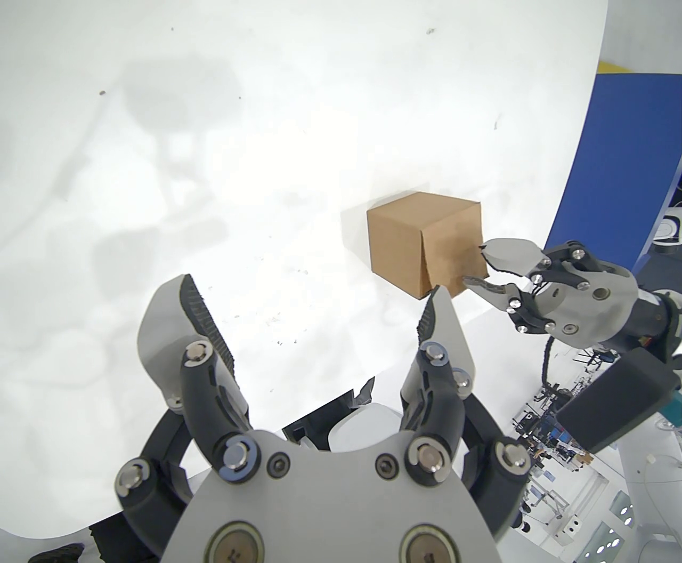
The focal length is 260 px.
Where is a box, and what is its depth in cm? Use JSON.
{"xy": [424, 239], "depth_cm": 22.5}
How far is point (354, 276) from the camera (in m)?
0.316
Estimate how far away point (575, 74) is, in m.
0.360
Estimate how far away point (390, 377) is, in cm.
219.9
